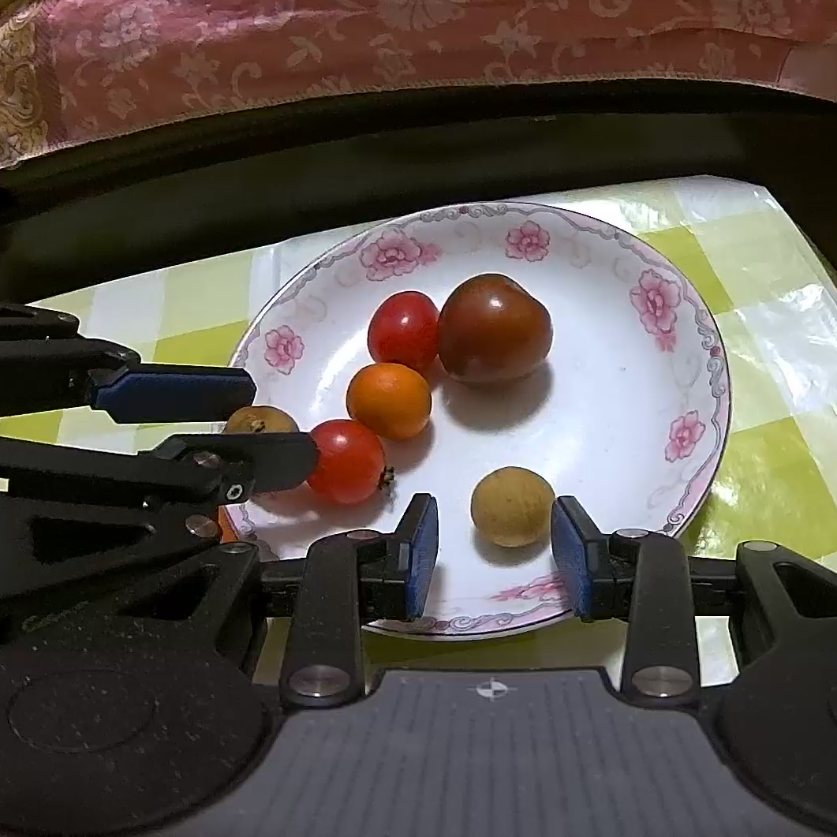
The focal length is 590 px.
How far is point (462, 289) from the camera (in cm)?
20.7
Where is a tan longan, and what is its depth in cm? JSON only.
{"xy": [513, 506], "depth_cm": 15.9}
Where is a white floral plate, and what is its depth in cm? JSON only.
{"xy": [698, 348], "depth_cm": 19.4}
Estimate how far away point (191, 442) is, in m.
0.130
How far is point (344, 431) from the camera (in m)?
0.188
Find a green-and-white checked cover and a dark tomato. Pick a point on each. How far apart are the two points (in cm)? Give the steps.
Green-and-white checked cover: at (808, 442), depth ≈ 19.4 cm
Dark tomato: at (495, 328), depth ≈ 19.9 cm
Gap across the image ≈ 12.4 cm
Depth gap = 19.9 - 19.4 = 0.5 cm
Straight-line distance = √(gap across the image² + depth gap²) = √(12.4² + 0.5²) = 12.4 cm
